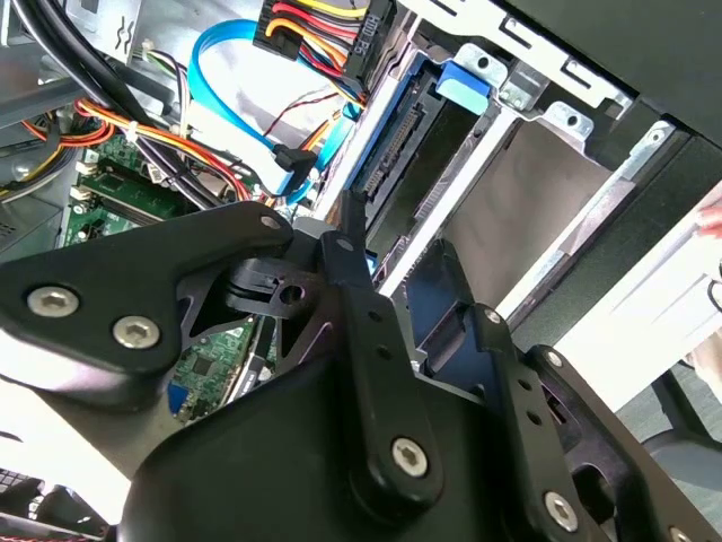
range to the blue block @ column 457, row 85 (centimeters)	14
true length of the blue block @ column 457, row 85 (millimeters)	16
